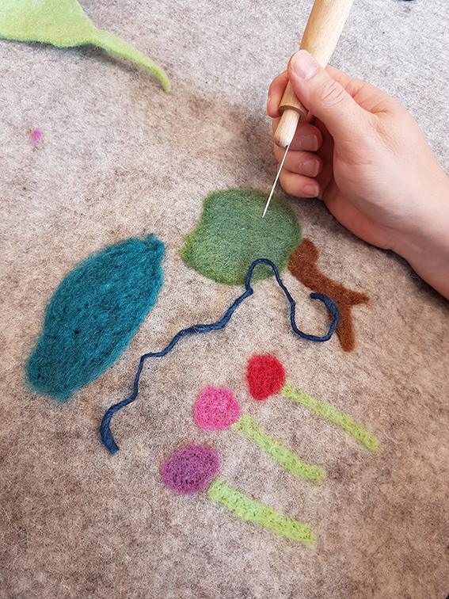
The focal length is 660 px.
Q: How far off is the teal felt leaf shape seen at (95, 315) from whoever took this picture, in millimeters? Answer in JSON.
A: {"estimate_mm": 386}
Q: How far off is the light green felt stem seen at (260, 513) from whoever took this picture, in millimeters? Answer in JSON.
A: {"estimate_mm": 358}
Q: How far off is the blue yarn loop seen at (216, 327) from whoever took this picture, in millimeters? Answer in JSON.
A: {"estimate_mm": 389}
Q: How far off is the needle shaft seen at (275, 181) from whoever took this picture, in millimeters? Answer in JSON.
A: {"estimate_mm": 417}
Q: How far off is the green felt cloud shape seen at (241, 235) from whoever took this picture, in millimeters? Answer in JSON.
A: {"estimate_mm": 420}
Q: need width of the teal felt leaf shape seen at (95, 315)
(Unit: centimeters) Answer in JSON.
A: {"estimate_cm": 5.2}
